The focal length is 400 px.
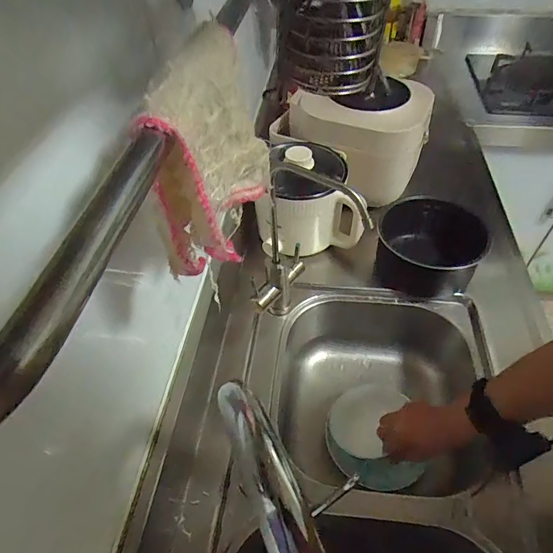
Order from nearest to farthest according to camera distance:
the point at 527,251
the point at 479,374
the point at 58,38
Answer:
the point at 58,38
the point at 479,374
the point at 527,251

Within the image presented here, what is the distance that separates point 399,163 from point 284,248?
26.4cm

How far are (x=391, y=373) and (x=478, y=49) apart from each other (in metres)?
1.178

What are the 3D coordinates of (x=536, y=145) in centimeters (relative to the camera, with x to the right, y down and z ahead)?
(69.6, -35.0, 104.0)

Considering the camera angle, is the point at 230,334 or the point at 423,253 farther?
the point at 423,253

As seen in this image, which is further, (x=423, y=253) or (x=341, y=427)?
(x=423, y=253)

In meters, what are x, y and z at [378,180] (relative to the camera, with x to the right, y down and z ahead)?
(0.199, -0.185, 0.768)

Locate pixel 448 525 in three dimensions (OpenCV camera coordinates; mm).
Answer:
(209, 303, 463)

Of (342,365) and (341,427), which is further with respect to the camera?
(342,365)

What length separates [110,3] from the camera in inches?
14.09

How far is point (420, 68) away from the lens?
1.288 meters

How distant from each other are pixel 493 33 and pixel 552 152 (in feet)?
1.643

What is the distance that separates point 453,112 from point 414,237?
59.8 centimetres

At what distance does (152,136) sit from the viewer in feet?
0.637

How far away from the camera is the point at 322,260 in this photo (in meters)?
0.741

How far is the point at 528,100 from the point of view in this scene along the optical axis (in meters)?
1.151

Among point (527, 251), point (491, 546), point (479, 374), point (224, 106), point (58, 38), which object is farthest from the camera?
point (527, 251)

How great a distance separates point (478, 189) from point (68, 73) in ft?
3.976

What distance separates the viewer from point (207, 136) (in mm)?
241

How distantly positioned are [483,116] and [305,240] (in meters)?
0.747

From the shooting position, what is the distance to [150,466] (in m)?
0.415

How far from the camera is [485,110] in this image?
1120 mm

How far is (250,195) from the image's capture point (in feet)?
0.969
